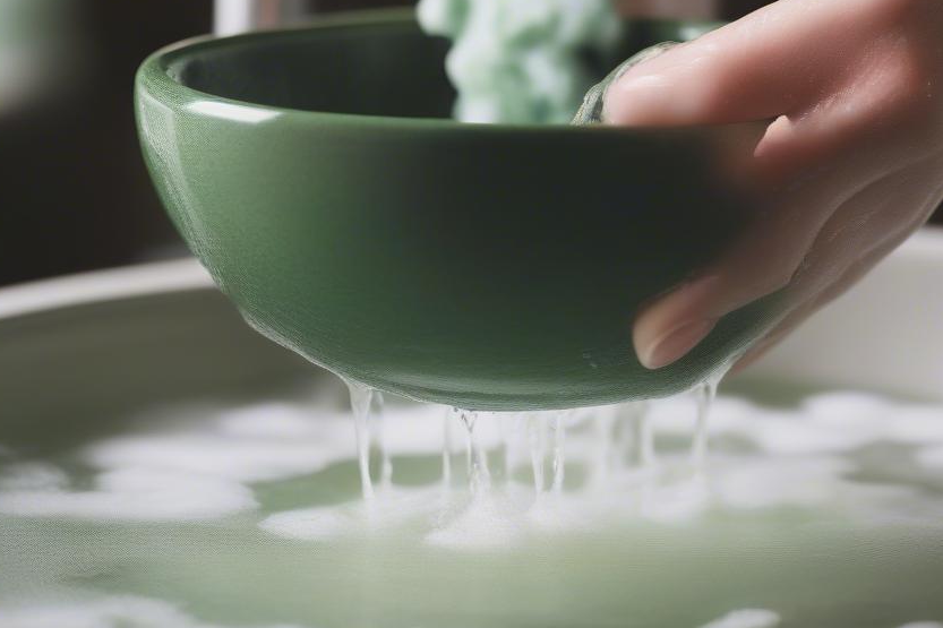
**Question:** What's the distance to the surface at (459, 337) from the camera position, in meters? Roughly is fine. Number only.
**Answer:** 0.53

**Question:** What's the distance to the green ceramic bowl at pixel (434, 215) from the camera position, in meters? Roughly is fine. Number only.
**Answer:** 0.51

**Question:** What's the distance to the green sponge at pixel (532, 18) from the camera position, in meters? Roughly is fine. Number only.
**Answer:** 0.66

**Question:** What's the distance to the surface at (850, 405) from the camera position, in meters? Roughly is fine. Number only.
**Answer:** 0.70

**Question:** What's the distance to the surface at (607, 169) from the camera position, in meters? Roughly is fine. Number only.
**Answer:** 0.51

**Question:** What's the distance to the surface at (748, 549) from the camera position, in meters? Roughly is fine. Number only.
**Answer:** 0.58

